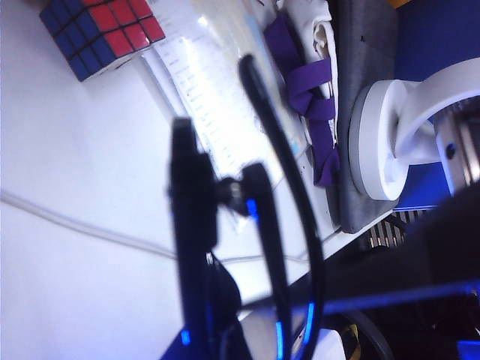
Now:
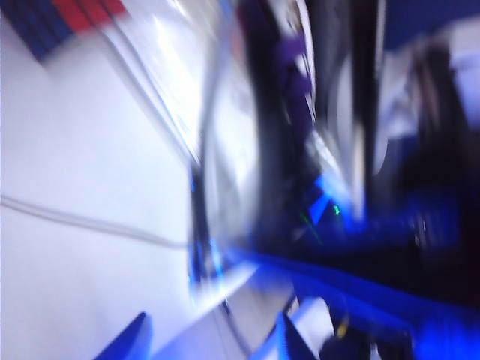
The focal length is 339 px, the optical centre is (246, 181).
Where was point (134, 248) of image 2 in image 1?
[155, 264]
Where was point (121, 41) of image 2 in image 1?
[158, 65]
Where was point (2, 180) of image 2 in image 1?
[39, 191]
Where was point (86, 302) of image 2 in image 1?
[106, 314]
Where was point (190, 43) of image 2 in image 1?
[220, 69]
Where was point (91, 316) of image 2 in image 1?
[109, 328]
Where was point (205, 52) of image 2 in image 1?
[235, 78]
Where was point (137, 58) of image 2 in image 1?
[171, 81]
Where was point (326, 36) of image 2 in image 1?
[352, 66]
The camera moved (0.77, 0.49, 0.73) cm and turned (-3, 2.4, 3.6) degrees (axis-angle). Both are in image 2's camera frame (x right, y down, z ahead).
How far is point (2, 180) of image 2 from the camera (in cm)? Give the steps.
In image 1: (39, 191)
Lens distortion: small
Corrected for the turn = (39, 191) rotated by (3, -2.4, -3.6) degrees = (20, 187)
Parallax in x = 20 − 2 = 18 px
Pixels from centre = 20 − 246 = -226 px
Depth = (focal length × move right − pixels from centre × move ahead) / parallax = (339 × 0.77 − (-226) × 0.73) / 18 = (261.03 − (-164.98)) / 18 = 426.01 / 18 = 23.7 cm
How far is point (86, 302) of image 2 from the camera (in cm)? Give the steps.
In image 1: (106, 314)
Lens distortion: small
Corrected for the turn = (106, 314) rotated by (3, -2.4, -3.6) degrees = (100, 305)
Parallax in x = 100 − 86 = 14 px
Pixels from centre = 100 − 246 = -146 px
Depth = (focal length × move right − pixels from centre × move ahead) / parallax = (339 × 0.77 − (-146) × 0.73) / 14 = (261.03 − (-106.58)) / 14 = 367.61 / 14 = 26.3 cm
